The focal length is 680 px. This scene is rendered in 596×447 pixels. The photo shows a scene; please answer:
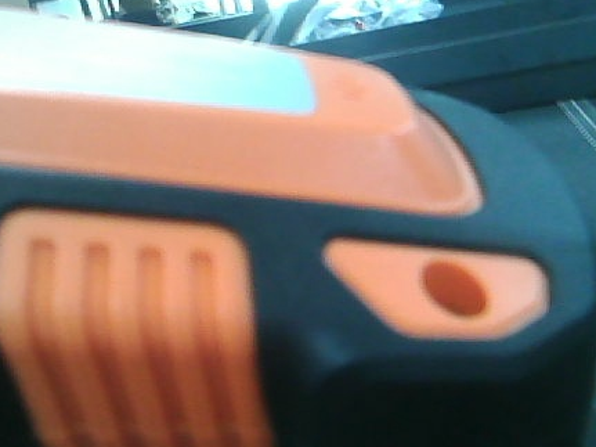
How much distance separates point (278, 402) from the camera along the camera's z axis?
0.198 ft

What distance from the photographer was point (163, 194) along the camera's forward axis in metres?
0.063

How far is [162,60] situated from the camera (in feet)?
0.271

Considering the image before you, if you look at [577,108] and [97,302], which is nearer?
[97,302]

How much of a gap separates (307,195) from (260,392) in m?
0.019

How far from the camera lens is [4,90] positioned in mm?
69

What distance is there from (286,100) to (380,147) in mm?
13

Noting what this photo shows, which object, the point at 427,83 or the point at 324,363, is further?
the point at 427,83

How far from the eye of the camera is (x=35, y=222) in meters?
0.059

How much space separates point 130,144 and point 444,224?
0.032 metres

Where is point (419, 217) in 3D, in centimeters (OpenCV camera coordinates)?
(1.2, -0.1, 6.7)

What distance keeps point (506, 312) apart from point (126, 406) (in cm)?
3.4

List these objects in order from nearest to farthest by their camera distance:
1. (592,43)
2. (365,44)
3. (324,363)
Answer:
(324,363), (592,43), (365,44)

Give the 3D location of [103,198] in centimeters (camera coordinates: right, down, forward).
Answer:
(-1.8, -0.2, 6.2)

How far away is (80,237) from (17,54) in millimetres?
30

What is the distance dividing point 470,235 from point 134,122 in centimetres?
3.5

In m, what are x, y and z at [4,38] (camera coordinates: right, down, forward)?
(-0.035, -0.022, 0.081)

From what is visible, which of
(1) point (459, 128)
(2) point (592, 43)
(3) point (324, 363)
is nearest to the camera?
(3) point (324, 363)

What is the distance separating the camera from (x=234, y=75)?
8.2 centimetres

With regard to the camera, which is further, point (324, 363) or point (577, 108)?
point (577, 108)

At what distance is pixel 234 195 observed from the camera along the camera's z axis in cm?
6.4

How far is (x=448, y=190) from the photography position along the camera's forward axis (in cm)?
7.1

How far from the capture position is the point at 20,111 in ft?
0.220
